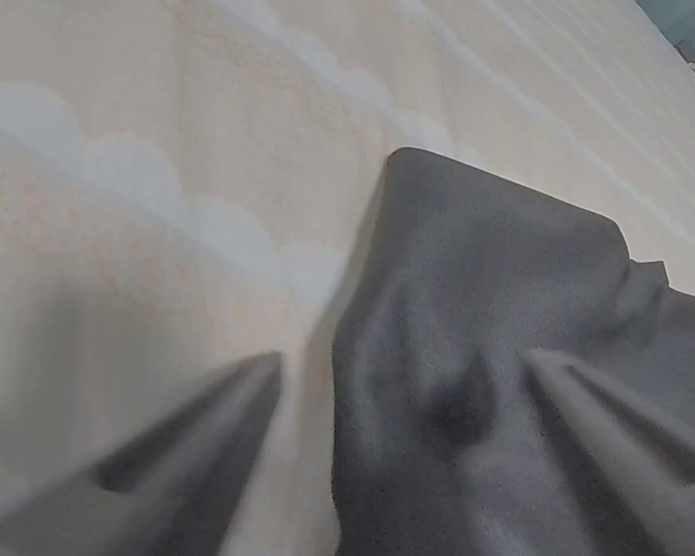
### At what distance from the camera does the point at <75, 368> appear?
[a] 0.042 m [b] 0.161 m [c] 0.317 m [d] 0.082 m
d

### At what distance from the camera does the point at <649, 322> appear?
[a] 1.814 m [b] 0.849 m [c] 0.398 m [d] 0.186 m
d

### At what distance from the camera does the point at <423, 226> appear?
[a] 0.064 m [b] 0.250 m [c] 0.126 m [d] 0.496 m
c

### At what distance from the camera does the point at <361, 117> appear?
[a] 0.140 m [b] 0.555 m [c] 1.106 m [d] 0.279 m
a

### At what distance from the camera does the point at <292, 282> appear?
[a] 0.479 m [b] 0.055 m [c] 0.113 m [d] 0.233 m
c

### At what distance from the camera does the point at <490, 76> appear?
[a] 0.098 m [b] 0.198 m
b

